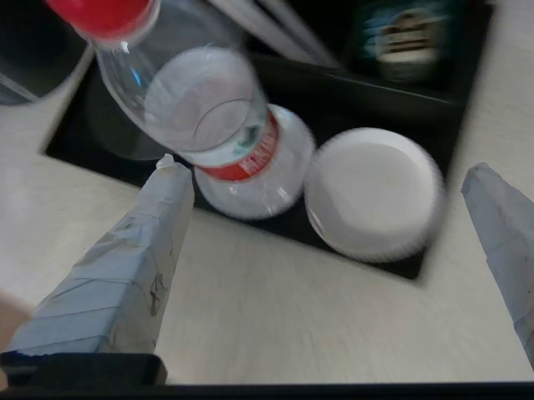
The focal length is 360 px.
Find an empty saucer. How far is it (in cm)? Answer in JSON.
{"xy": [373, 191], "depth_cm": 24.7}
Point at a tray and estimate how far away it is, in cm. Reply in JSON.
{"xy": [294, 230], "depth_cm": 26.2}
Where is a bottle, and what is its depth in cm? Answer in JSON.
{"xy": [209, 110], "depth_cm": 16.7}
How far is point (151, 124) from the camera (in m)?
0.165
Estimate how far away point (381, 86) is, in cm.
23.5
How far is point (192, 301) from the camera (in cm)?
26.4
